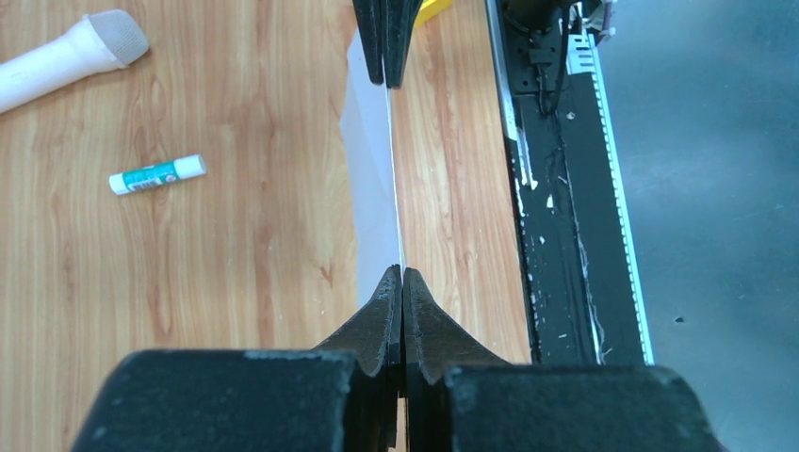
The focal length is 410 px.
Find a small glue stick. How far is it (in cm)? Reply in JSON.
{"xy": [145, 178], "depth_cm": 38.0}
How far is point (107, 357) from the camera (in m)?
0.37
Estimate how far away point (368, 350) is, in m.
0.08
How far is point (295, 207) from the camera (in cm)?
41.4
